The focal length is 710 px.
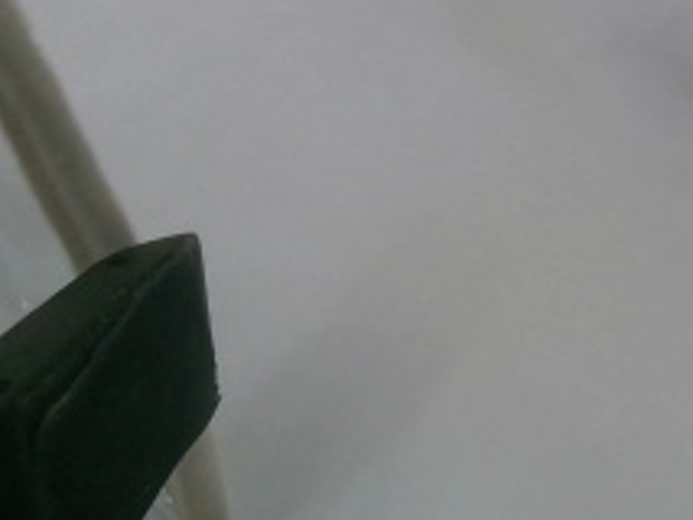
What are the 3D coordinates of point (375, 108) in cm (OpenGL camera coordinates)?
(1.4, 7.0, -32.2)

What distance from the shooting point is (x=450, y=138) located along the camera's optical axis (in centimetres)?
31.9

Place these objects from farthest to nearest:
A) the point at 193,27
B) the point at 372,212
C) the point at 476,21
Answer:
the point at 476,21, the point at 193,27, the point at 372,212

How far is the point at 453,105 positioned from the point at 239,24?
11.0cm

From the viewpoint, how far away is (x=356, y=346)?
23.3 centimetres

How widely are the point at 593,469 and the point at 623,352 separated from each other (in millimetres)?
52

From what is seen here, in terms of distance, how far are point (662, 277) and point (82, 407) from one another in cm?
26.2

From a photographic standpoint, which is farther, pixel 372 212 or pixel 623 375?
pixel 372 212

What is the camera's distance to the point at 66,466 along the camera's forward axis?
68 mm

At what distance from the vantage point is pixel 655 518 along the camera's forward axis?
0.685 ft

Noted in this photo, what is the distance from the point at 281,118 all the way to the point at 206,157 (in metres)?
0.042

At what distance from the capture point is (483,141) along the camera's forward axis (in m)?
0.322

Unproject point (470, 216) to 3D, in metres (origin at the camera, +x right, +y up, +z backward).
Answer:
(0.051, 0.018, -0.285)

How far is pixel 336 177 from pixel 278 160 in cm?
2.4

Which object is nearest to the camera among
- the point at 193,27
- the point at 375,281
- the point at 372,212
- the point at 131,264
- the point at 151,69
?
the point at 131,264

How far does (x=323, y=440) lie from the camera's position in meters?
0.209

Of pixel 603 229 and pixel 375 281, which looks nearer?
pixel 375 281

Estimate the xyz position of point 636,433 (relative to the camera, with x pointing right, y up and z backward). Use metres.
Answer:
(0.097, -0.058, -0.228)

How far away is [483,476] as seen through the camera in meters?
0.209

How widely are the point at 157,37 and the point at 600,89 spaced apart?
23.1 cm

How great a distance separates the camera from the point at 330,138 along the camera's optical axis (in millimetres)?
301

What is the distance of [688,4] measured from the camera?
485 mm
